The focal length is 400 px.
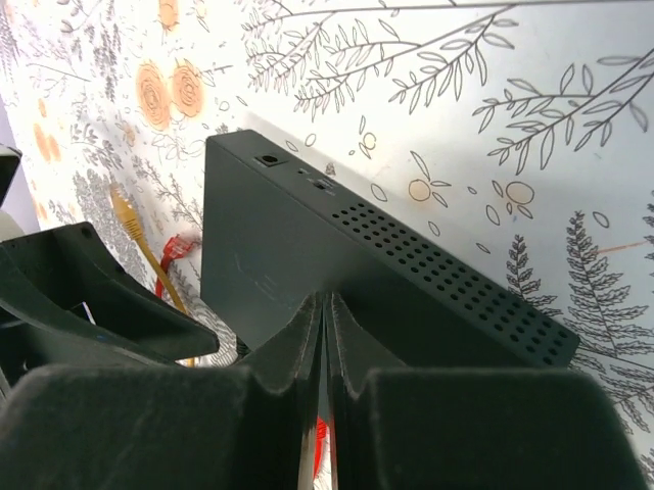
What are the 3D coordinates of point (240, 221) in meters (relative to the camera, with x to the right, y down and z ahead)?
(-0.037, -0.012, 0.170)

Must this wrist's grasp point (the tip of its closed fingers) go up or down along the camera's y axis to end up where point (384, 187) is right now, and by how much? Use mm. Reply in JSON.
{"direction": "up", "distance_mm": 42}

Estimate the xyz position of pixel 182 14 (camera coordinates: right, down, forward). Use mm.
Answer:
(-72, -116, 197)

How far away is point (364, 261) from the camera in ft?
0.433

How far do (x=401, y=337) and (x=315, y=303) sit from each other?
3.1 cm

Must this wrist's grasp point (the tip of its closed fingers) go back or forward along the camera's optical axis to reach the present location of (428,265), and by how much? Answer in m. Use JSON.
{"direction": "back", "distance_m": 0.018}

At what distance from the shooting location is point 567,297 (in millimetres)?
120

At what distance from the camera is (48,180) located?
0.461 meters

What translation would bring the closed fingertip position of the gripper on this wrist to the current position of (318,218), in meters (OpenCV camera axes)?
(-0.002, -0.030, -0.010)

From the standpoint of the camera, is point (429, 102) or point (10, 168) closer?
point (429, 102)

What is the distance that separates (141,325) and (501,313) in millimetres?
212

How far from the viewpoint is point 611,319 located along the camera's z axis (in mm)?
114

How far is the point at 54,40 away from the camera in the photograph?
0.313 m

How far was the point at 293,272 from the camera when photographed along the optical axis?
159 millimetres

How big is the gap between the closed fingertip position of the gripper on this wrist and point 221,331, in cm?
16.0

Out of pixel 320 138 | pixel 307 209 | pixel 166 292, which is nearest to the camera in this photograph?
pixel 307 209

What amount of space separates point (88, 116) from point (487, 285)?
330 mm

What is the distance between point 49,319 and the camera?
0.638 ft

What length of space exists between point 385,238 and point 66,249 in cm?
20.7

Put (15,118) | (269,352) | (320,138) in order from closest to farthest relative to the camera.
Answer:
(269,352) < (320,138) < (15,118)

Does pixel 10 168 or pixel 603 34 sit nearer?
pixel 603 34

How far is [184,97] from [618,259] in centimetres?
21.1

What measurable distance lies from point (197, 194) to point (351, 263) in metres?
0.143

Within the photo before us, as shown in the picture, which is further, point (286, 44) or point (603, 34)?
point (286, 44)

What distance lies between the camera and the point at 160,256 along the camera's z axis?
0.313 metres

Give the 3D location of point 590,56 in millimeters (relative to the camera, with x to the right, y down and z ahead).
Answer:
(64, -47, 97)

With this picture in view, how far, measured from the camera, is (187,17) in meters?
0.195
